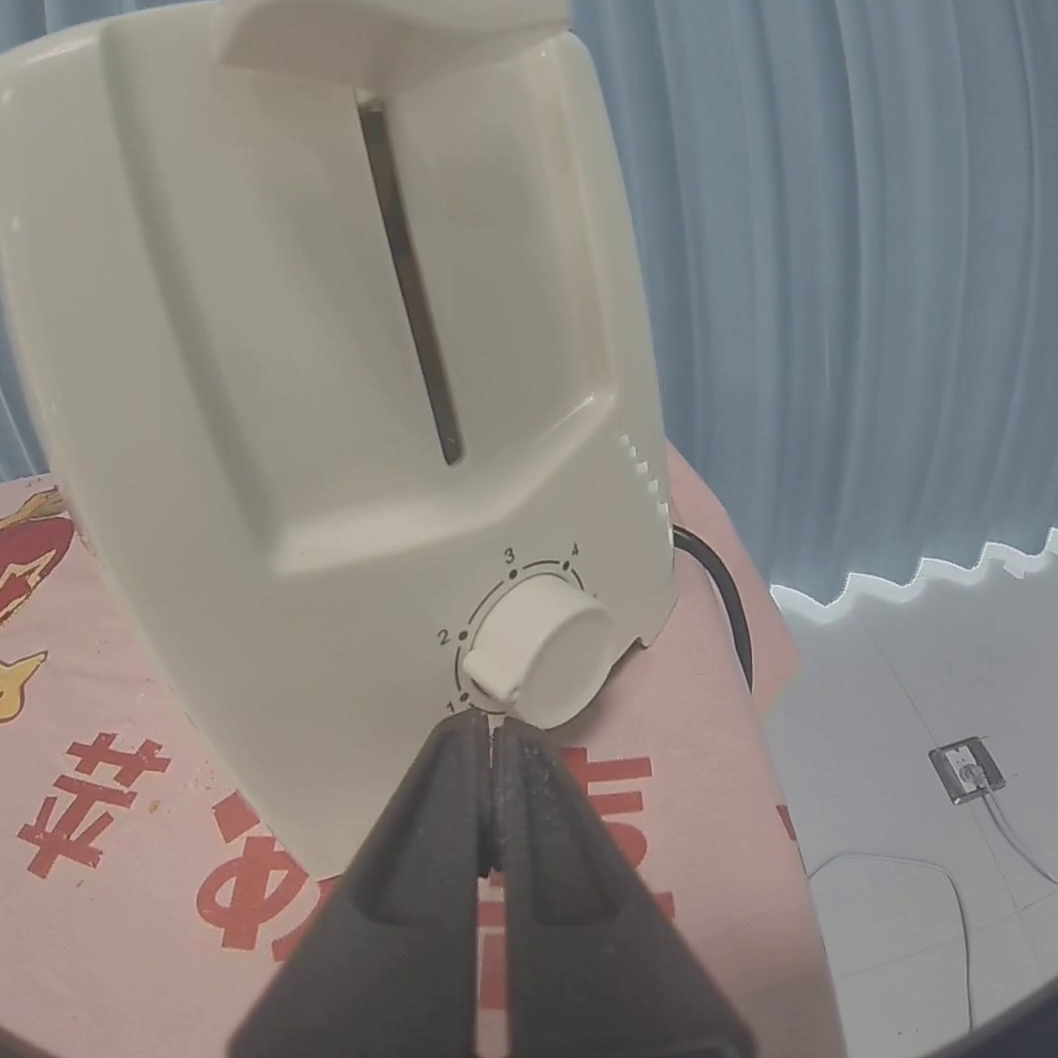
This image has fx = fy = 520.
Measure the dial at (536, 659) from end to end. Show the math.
True size ~ 2.8 cm
Edges: (501, 712), (583, 590)
Size in pixels = sqrt((583 - 501)**2 + (712 - 590)**2) = 147 px
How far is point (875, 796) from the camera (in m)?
0.652
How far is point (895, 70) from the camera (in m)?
0.576
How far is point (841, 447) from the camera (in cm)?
90.3
